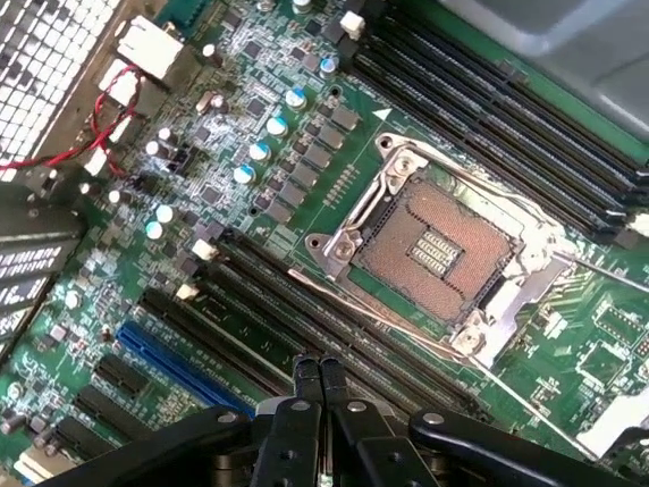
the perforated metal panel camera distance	0.146 m
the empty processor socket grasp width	0.058 m
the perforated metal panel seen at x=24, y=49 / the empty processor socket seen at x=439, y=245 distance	0.179 m
